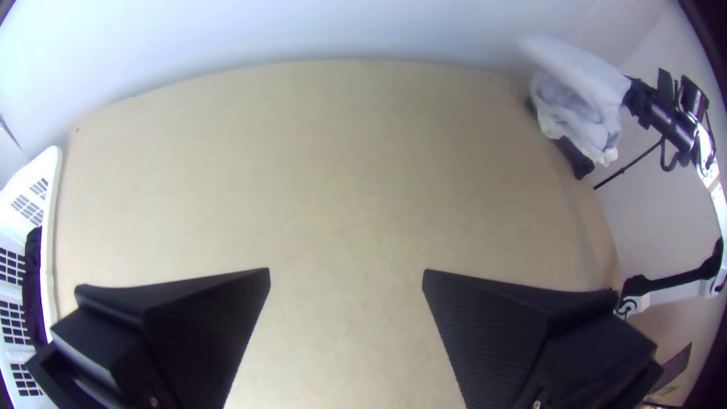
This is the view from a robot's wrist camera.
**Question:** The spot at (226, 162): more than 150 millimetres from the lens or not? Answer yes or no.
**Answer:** Yes

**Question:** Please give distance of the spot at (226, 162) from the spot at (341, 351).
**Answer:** 258 millimetres

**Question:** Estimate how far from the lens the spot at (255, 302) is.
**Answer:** 94 millimetres

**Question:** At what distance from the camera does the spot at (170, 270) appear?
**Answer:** 234 millimetres

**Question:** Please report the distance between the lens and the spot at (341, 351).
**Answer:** 245 millimetres

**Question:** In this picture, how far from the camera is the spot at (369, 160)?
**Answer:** 345 millimetres

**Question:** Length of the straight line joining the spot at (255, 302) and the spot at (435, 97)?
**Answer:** 475 millimetres

